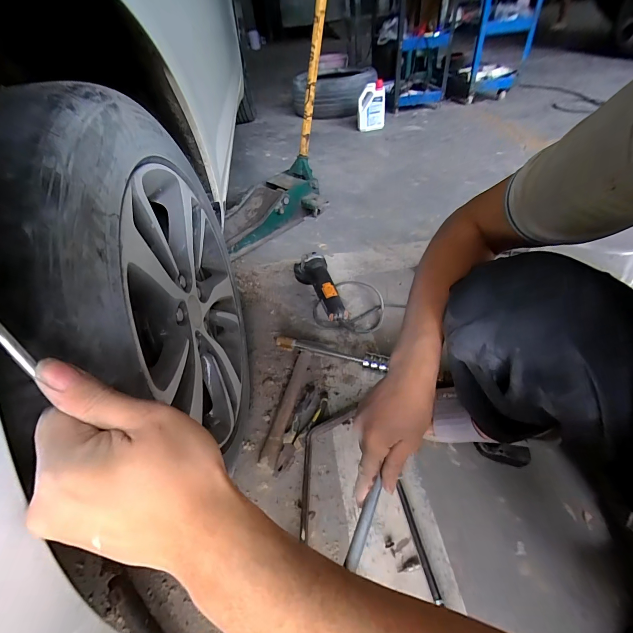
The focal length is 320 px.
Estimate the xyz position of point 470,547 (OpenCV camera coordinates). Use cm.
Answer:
(24.4, 36.4, 50.4)

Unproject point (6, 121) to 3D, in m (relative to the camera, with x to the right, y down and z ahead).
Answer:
(-0.233, -0.146, 0.240)

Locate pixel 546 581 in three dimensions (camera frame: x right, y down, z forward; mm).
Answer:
(329, 380, 458)

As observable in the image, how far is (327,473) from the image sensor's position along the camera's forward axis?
24.16 inches

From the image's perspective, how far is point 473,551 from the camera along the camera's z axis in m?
0.500

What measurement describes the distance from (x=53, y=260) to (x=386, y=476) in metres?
0.357

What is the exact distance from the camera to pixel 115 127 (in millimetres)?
323

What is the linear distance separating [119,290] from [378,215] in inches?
48.35

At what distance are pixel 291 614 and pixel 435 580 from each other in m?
0.470

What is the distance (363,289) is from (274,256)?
40.2 cm

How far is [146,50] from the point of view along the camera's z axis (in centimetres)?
41.9

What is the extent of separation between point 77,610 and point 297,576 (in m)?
0.160

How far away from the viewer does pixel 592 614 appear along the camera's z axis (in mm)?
424

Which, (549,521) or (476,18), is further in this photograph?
(476,18)

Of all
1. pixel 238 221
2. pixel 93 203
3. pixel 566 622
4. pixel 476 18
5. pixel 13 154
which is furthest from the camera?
pixel 476 18

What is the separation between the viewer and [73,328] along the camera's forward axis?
0.237m

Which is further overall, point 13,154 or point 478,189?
point 478,189

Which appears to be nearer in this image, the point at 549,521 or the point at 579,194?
the point at 579,194

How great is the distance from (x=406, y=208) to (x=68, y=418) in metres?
1.404

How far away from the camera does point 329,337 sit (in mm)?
868

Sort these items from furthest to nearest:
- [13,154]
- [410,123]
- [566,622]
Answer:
[410,123], [566,622], [13,154]

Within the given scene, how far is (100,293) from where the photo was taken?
0.860 ft

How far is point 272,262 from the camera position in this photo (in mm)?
1185
